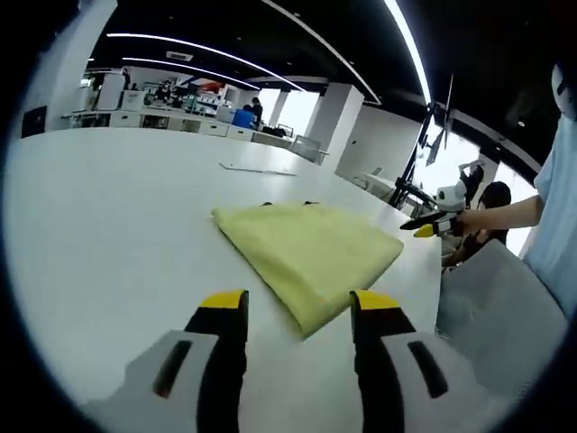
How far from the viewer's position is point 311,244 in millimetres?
283

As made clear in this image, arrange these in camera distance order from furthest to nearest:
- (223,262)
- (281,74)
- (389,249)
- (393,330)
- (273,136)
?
(281,74), (273,136), (389,249), (223,262), (393,330)

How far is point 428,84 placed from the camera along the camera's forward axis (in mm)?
2014

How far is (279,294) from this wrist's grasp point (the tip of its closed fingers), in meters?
0.060

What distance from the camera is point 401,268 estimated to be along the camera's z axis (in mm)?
321

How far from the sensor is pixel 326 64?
3.268 meters

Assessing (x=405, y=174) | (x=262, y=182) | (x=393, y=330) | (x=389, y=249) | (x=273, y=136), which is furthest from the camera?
(x=273, y=136)

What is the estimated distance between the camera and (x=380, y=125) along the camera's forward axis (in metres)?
4.507

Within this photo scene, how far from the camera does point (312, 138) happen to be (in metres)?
4.513

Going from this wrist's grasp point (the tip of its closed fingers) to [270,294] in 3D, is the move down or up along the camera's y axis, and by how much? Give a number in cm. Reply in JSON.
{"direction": "down", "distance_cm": 3.4}

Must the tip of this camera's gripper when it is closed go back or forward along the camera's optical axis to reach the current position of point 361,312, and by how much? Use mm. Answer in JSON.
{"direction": "back", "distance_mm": 39}

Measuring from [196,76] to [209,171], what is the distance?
22.763 feet

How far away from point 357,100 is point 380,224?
4.722 metres

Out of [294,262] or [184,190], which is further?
[184,190]

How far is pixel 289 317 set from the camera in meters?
0.160

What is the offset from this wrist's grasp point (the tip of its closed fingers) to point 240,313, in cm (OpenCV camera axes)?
(-2.7, 0.2, -3.9)

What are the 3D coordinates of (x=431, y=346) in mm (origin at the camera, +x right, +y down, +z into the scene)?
(56, 57, 49)

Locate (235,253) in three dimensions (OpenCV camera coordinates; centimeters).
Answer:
(-7.4, 5.0, 21.6)

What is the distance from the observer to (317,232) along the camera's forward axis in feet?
1.072

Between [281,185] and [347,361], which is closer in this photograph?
[347,361]

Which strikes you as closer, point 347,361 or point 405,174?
point 347,361

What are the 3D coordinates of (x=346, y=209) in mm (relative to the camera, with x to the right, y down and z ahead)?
(141, -5, 535)

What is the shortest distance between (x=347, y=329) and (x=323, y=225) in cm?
21.9

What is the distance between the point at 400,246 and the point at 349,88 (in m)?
4.633

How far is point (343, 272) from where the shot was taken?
0.808 feet

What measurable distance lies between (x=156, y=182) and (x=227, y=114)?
273.7 cm

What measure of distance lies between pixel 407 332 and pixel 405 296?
8.92 inches
